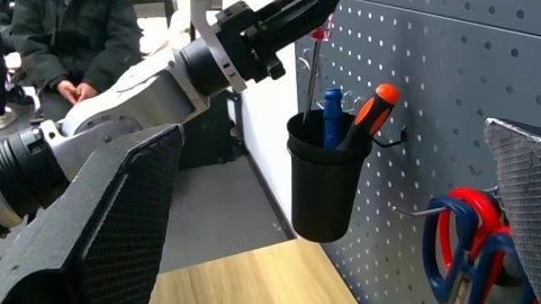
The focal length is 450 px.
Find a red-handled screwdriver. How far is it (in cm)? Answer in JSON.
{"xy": [380, 105], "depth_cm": 40.9}
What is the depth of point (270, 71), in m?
0.382
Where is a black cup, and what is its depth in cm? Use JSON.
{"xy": [319, 184], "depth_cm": 42.7}
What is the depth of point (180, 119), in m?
0.351
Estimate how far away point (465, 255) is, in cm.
28.0
